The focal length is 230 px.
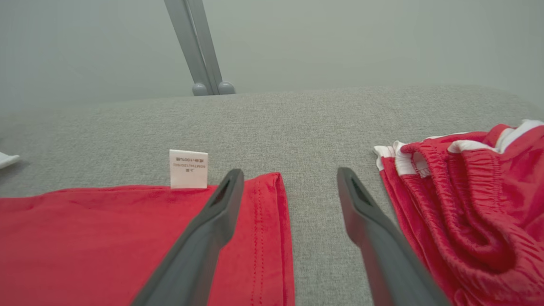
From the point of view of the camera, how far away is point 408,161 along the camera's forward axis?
0.577 feet

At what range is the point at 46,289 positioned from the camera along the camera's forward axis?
14.3 cm

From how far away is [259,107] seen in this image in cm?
28.8

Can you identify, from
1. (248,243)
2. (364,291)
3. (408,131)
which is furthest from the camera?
(408,131)

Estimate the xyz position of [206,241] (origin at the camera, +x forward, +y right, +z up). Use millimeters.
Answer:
(74, -20, -28)

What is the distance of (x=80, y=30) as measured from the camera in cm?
53.0

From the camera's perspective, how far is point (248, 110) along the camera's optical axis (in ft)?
0.934

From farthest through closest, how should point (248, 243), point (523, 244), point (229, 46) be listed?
point (229, 46)
point (248, 243)
point (523, 244)

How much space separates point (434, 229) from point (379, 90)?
0.221m

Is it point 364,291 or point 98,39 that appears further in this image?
point 98,39

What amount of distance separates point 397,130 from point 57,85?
834 millimetres

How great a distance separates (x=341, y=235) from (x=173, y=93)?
0.606m

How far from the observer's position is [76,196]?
189mm

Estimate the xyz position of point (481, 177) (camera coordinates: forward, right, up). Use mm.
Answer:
(140, 131, -15)

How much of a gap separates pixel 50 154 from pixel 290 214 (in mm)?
258

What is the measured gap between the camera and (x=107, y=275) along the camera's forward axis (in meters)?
0.147

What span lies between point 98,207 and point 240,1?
0.459m

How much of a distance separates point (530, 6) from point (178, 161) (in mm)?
713

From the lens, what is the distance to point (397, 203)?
0.167 m

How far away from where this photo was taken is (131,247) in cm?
15.8

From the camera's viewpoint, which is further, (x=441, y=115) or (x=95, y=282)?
(x=441, y=115)

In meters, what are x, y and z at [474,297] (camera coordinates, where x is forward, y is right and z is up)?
(0.114, 0.106, -0.076)

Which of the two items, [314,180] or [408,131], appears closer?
[314,180]
